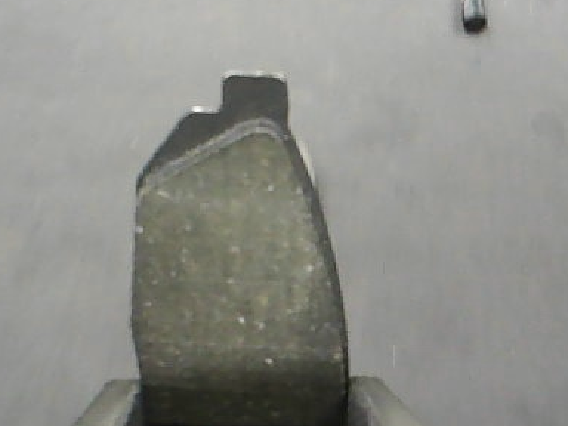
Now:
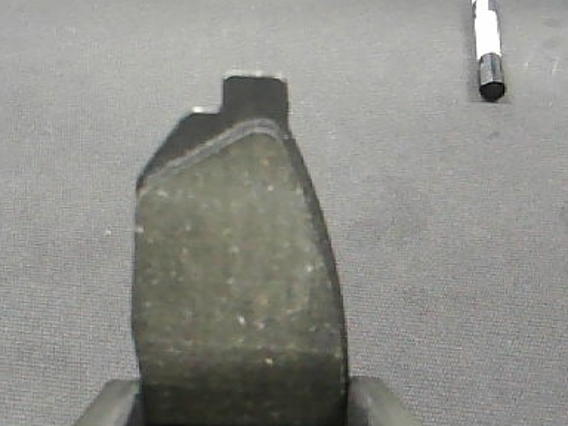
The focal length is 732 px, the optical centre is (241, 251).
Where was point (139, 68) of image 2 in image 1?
[156, 11]
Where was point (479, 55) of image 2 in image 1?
out of view
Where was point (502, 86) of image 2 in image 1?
[483, 22]
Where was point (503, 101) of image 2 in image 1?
[485, 34]
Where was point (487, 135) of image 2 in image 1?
[470, 62]
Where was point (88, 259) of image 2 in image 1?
[117, 165]
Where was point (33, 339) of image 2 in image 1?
[73, 227]
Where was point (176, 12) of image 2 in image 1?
out of view
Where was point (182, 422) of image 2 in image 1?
moved
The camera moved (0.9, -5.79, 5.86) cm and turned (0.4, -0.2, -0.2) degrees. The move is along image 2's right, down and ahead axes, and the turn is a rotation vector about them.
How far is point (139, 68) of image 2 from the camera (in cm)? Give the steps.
Same point in image 1: (156, 11)
Lens distortion: small
With the camera's turn undone = (156, 11) rotated by (-0.4, 0.2, 0.2) degrees = (160, 16)
Shift in y = 16 - 68 = -52 px
Pixels from centre = 16 - 251 = -235 px
Depth = (focal length * move down - pixels from centre * move ahead) / shift = (732 * (-5.79) - (-235) * 5.86) / (-52) = (-4238.28 - (-1377.1)) / (-52) = -2861.18 / (-52) = 55.0 cm
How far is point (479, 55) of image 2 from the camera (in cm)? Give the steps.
Same point in image 1: out of view, so can't triangulate
Estimated depth ~ 52.3 cm
